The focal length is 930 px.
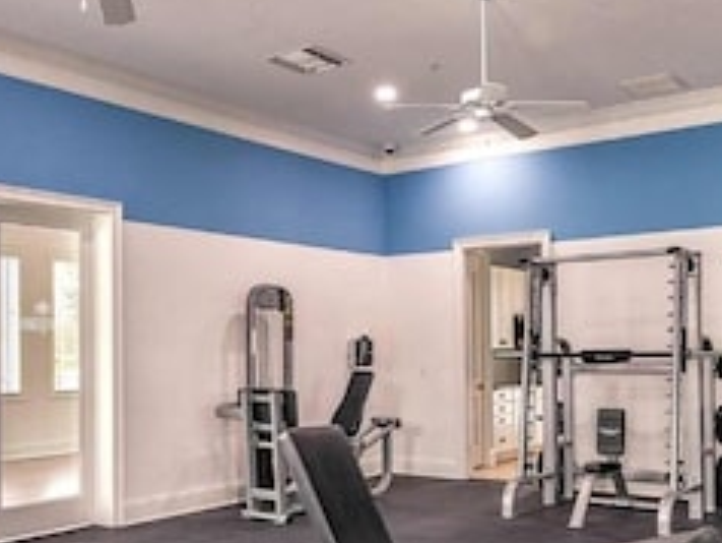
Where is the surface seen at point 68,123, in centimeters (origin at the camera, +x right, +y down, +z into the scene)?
(-190, -95, 611)

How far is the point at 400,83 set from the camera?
22.3 feet

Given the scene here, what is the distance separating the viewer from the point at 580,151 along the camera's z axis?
782 cm

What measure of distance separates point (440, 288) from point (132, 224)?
10.2 ft

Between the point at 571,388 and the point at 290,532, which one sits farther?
the point at 571,388

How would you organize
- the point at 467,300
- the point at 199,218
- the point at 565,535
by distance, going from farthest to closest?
the point at 467,300 → the point at 199,218 → the point at 565,535

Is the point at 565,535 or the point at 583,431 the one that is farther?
the point at 583,431

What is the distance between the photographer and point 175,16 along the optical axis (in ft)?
17.9

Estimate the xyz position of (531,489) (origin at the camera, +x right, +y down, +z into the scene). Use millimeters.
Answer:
(1365, 1750, 7366)

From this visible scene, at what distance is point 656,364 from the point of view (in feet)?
23.7

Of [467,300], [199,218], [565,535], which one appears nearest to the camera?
[565,535]

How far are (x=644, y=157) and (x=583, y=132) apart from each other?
21.9 inches

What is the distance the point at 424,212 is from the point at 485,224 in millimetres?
671

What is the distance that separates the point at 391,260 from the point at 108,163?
3295 millimetres

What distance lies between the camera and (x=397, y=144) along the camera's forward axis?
340 inches

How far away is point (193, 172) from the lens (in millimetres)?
6980

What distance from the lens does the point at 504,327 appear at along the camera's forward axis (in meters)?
9.52

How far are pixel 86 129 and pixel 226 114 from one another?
1.34m

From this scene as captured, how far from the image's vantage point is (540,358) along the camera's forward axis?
6.89 meters

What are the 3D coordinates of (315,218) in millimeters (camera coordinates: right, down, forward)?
(-398, -449, 8123)

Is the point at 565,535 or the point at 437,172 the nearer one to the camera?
the point at 565,535

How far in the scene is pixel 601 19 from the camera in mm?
5578

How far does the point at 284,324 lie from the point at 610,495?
2797mm
